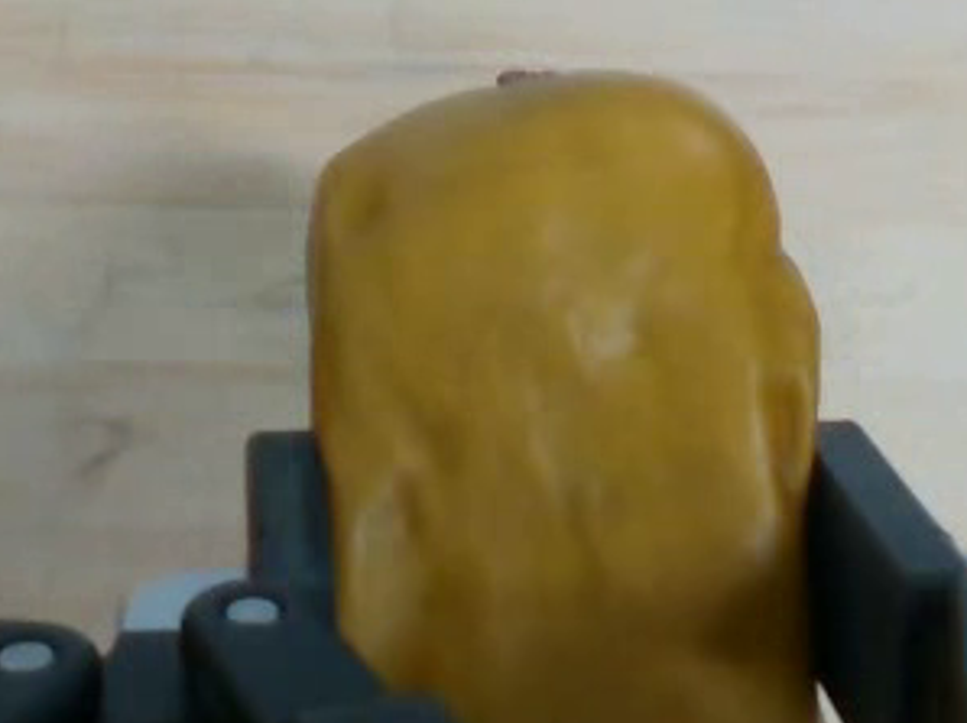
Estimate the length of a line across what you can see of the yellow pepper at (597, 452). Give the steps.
Actual span ≈ 4.5 cm
Edges: (322, 459), (812, 448)
Span in pixels = √((812 − 322)² + (459 − 448)²) = 490 px
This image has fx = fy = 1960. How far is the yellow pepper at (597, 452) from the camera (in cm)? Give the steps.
Depth = focal length × actual span ÷ span in pixels = 1960 × 4.5 ÷ 490 = 18.0 cm
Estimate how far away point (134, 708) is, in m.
0.144
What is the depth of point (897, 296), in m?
0.305
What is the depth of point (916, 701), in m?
0.161
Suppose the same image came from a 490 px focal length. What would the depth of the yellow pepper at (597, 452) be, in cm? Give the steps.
Depth = focal length × actual span ÷ span in pixels = 490 × 4.5 ÷ 490 = 4.5 cm
